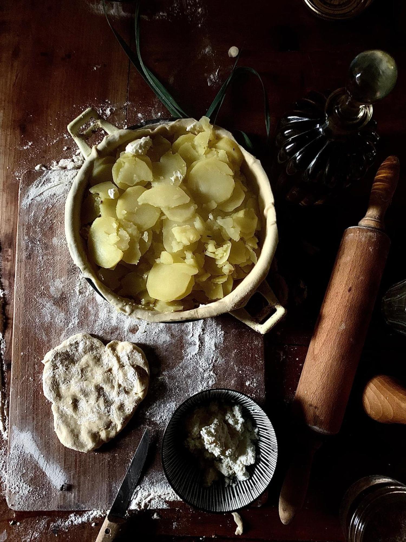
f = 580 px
Find the real distance, not the image one, between the ceramic pie dish at (201,310) and the black fluted plate at (192,472). The direct distance between the ceramic pie dish at (201,310) and the black fluted plate at (192,472) works out to 188 mm.
what is distance of the flattened dough round at (93,388) to the camera The distance between the camera and the flattened dough round at (93,388) comes out to 668 mm.
Camera distance of the ceramic pie dish at (201,310)? The ceramic pie dish at (201,310) sits 608 mm from the camera.
If I'm looking through this camera, how far away is the small wooden rolling pin at (339,335)? The camera sees the small wooden rolling pin at (339,335) at a depth of 645 mm.
What's the range from the camera to the black fluted plate at (192,472)? The depth of the black fluted plate at (192,472) is 646 mm.
What depth would a depth sensor at the camera report for pixel (141,204)? The z-distance from the camera to pixel (141,204) is 616 mm.
Where along the depth axis is pixel (52,456), counting from the camera? The estimated depth of pixel (52,456) from the camera is 677 mm.
Could you estimate how far pixel (3,219) is from the camera? From the lens, pixel (3,219) is about 718 mm away.
